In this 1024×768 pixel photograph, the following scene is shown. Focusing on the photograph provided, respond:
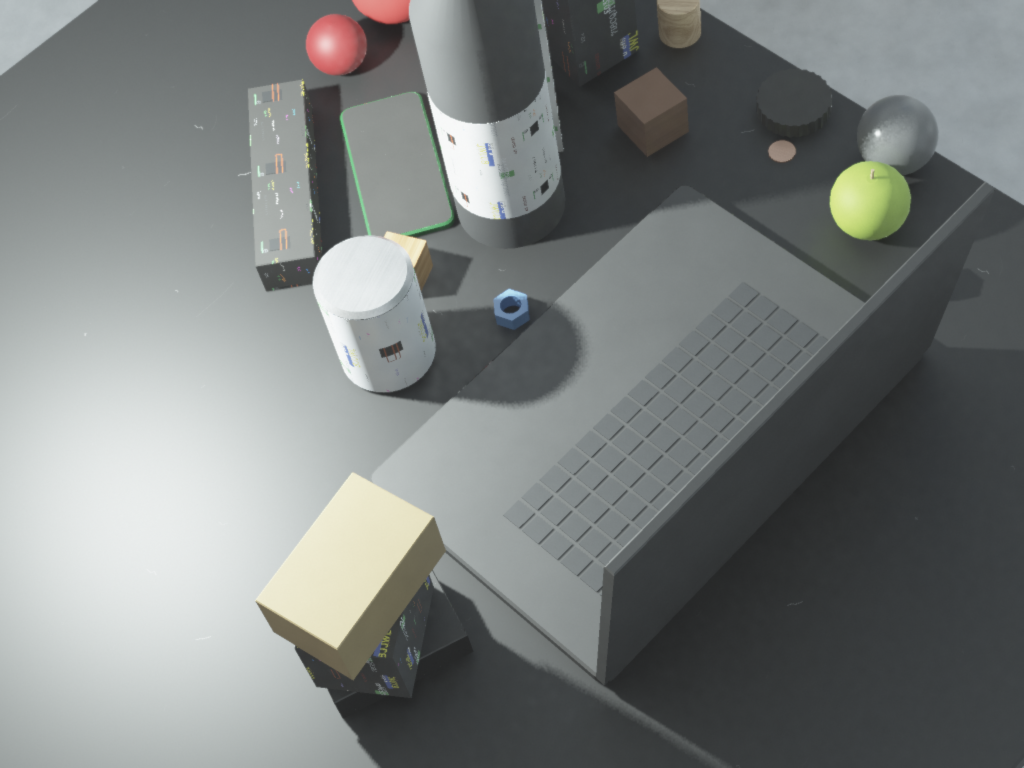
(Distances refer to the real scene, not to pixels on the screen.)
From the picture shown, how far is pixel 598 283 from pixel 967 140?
44.44 inches

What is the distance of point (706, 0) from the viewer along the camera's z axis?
253.2cm

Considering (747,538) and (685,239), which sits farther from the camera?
(685,239)

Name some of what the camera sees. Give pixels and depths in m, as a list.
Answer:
- block [651, 111]: 1.427 m
- nut [511, 301]: 1.392 m

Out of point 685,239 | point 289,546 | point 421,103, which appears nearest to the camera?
point 289,546

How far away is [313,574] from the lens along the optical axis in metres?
1.128

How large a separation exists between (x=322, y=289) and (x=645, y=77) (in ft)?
1.119

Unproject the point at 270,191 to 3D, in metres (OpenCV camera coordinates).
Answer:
(-0.194, -0.155, 1.439)

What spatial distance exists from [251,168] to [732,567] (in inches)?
20.30

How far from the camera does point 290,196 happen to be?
56.46 inches

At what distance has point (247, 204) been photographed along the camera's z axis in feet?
4.863

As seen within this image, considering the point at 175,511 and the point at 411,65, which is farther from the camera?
the point at 411,65

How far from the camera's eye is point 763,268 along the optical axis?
4.501 feet

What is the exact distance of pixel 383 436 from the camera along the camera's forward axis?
1349 mm

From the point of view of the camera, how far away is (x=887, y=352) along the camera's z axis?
1.208 m

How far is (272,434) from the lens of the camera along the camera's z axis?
1362 mm

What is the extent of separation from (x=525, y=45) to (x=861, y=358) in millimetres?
324

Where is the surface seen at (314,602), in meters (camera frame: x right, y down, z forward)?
(-0.123, 0.137, 1.118)
